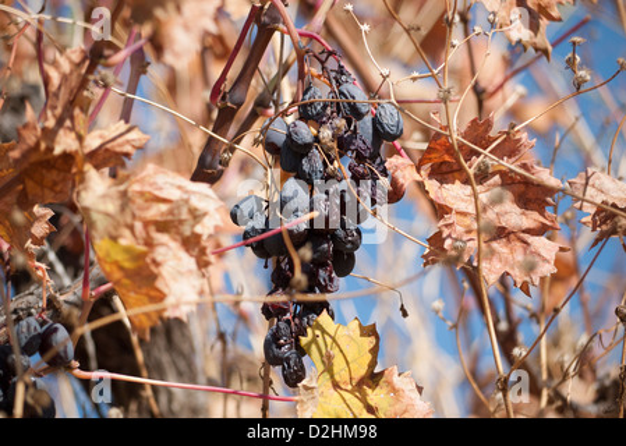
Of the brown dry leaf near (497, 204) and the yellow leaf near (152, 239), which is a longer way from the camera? brown dry leaf
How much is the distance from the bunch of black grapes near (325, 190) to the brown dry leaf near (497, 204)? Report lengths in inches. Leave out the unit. 4.1
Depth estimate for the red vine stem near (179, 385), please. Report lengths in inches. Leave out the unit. 19.7
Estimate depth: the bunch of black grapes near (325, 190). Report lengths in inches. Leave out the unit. 20.1
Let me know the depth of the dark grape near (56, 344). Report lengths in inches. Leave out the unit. 19.4
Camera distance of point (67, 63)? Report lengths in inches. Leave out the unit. 18.7
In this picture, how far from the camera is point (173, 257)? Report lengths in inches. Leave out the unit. 18.8
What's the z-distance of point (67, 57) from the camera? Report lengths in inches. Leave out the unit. 18.6
